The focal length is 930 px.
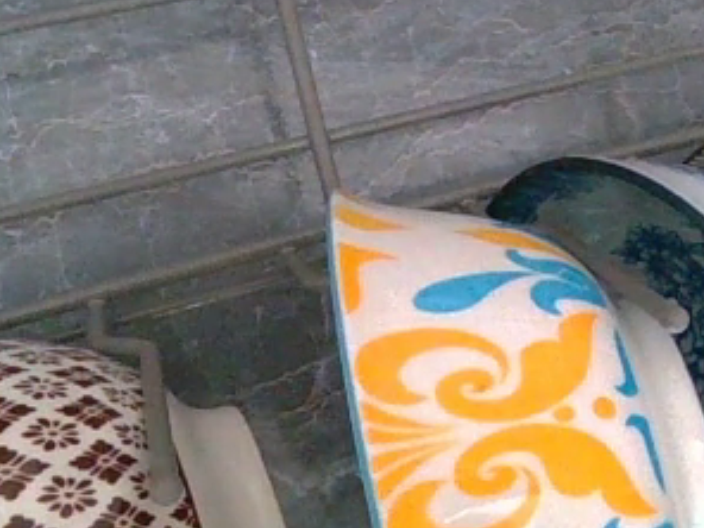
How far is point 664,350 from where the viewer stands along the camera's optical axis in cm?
15.6

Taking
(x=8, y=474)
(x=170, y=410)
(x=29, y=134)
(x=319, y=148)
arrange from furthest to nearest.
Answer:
(x=29, y=134)
(x=319, y=148)
(x=170, y=410)
(x=8, y=474)

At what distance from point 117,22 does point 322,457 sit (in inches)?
5.02

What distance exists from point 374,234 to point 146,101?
0.115m

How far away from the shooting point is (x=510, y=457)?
0.435 ft

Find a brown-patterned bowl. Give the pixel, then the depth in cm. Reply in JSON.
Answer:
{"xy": [13, 510], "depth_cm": 13.3}

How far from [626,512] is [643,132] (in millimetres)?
162

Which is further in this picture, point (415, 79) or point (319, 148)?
point (415, 79)

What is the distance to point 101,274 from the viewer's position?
246 millimetres

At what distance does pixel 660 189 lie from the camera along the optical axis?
0.161 m

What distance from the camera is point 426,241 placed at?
154 millimetres

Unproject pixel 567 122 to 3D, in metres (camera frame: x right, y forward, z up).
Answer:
(0.063, 0.266, 0.041)

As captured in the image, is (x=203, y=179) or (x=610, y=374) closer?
(x=610, y=374)

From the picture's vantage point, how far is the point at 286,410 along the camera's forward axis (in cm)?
25.6

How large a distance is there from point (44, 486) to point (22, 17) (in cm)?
14.4

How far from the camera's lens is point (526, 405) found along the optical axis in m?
0.136

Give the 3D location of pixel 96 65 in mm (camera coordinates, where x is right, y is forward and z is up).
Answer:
(-65, 243, 51)

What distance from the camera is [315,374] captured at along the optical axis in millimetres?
257
